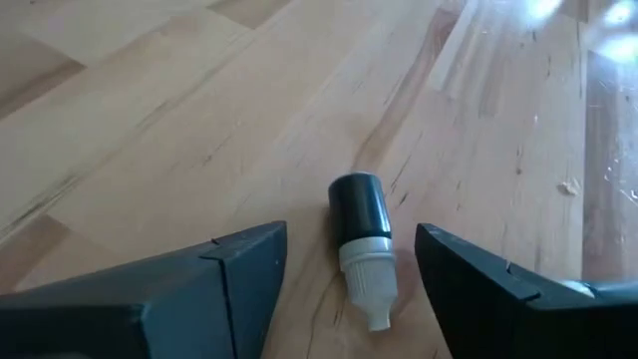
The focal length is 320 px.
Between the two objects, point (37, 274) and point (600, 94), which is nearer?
point (37, 274)

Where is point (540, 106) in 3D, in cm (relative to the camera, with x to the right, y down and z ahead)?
(11.9, -4.0, 17.7)

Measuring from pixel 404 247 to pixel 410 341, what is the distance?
0.031 meters

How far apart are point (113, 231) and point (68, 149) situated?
0.040 meters

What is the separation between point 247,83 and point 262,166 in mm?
47

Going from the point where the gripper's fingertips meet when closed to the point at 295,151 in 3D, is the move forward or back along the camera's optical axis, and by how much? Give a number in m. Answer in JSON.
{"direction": "forward", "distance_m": 0.024}

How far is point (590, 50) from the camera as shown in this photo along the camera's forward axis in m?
0.219

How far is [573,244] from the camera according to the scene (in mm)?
131

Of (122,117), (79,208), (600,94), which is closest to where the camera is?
(79,208)

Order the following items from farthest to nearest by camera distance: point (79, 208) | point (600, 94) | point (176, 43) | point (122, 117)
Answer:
1. point (600, 94)
2. point (176, 43)
3. point (122, 117)
4. point (79, 208)

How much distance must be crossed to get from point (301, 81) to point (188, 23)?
0.226 feet

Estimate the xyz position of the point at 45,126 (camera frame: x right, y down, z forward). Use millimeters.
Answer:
(-106, -20, 121)

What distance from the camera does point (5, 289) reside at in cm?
9.1

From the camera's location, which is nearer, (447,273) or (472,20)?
(447,273)

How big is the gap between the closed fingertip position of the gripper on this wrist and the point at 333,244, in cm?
1.0

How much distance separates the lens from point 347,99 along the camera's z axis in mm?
155

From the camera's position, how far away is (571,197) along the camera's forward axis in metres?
0.145

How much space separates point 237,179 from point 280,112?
3.9 centimetres

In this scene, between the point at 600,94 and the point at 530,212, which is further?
the point at 600,94

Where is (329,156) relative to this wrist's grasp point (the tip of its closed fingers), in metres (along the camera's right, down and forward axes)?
(-0.008, -0.028, 0.026)

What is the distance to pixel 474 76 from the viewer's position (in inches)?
7.14

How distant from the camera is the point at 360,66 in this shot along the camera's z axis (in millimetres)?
169

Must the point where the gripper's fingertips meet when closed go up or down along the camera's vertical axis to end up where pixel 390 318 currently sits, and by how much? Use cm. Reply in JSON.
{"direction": "down", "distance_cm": 2.7}

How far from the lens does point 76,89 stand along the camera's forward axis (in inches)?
5.21

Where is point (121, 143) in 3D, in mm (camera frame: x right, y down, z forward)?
(-78, -14, 122)

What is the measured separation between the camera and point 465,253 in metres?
0.079

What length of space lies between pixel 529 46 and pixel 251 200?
0.208 meters
